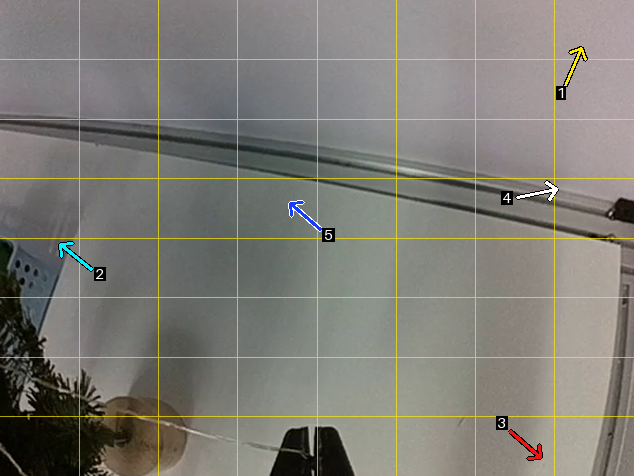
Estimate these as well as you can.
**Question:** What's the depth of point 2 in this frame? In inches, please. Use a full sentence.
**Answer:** The image puts point 2 at a depth of 18.4 inches.

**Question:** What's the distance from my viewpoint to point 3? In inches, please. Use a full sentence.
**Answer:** The image puts point 3 at a depth of 12.4 inches.

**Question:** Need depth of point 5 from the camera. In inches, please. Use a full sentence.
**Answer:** Point 5 appears at a camera distance of 17.3 inches.

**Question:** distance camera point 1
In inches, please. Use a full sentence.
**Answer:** The distance from the camera to point 1 is 9.8 inches.

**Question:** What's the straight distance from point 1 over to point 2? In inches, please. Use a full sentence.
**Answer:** Taking depth into account, point 1 and point 2 are 22.2 inches apart.

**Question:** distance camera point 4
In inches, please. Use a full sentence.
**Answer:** The scene depth at point 4 is 16.4 inches.

